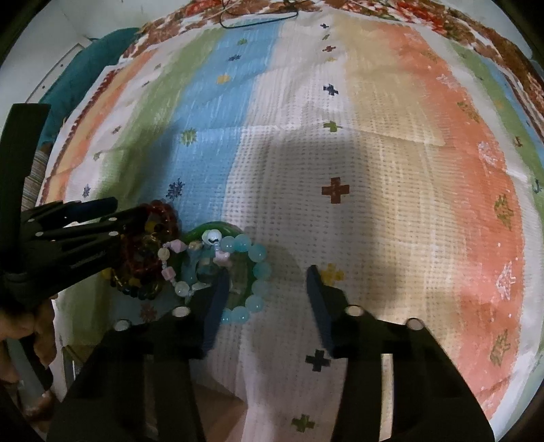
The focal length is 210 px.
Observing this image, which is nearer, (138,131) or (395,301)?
(395,301)

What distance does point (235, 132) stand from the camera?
181 mm

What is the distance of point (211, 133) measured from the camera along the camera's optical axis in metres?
0.188

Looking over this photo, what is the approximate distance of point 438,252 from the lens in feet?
0.379

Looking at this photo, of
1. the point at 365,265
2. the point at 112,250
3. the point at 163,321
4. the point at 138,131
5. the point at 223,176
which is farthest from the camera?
the point at 138,131

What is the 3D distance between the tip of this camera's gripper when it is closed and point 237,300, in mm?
30

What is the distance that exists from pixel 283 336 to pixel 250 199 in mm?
99

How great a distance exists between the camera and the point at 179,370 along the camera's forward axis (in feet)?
0.154

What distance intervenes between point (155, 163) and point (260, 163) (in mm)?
123

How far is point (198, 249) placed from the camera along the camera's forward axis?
15.0 cm

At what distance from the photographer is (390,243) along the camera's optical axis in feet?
0.409

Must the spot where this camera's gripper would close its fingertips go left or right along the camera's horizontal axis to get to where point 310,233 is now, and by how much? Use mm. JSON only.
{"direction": "right", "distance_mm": 25}

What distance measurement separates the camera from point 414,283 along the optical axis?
11.4 cm

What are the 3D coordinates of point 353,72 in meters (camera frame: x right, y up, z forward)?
(0.094, 0.172, 0.182)

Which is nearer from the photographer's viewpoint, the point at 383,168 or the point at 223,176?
the point at 383,168

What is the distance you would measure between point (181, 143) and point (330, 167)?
0.151m

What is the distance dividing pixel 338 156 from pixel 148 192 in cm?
18.2

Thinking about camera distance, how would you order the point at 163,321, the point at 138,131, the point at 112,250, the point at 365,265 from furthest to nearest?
the point at 138,131 → the point at 365,265 → the point at 112,250 → the point at 163,321

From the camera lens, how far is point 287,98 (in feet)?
0.593

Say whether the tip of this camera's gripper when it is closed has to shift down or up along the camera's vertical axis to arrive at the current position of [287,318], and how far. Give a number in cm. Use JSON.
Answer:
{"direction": "down", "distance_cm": 2.5}

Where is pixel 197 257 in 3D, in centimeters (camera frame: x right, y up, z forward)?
(-5.5, -2.7, 14.9)

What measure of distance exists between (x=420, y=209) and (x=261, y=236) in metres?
0.121

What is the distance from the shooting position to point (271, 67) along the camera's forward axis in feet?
0.702

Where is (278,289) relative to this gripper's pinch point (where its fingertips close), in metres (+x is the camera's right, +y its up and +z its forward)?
(0.003, -0.007, 0.002)

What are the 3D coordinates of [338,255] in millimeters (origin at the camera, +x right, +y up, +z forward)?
(43, -21, 129)

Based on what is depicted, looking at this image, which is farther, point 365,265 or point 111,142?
point 111,142

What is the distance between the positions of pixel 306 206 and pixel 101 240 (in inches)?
5.35
